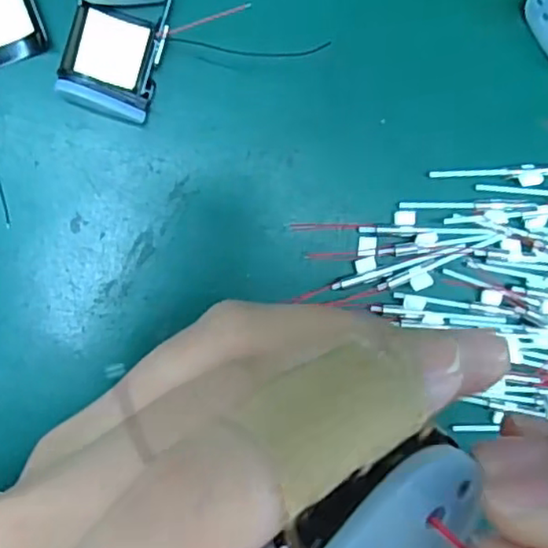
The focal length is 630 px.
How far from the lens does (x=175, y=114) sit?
25.8 centimetres

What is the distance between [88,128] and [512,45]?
0.601 feet

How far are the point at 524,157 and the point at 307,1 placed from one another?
11.4 centimetres

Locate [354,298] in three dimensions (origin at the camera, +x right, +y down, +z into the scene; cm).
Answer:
(3.4, 1.0, 27.4)

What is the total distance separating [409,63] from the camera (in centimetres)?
27.3

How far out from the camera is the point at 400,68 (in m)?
0.273

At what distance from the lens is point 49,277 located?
25.2 centimetres

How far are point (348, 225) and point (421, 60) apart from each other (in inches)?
2.98

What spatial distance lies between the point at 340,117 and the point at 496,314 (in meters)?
0.109

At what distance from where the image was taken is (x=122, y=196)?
256 millimetres

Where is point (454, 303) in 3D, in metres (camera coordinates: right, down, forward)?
(0.078, 0.013, 0.280)

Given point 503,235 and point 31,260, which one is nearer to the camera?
point 31,260

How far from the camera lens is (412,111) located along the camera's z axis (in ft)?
0.897

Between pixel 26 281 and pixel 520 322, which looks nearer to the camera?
pixel 26 281

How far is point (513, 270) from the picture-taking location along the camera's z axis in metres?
0.283

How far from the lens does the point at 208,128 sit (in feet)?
0.857

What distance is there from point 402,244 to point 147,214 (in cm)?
11.0

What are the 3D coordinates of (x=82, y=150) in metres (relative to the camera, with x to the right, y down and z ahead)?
(-0.079, -0.051, 0.253)

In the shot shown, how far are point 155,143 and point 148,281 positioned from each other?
5.8 cm

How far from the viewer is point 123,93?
238mm
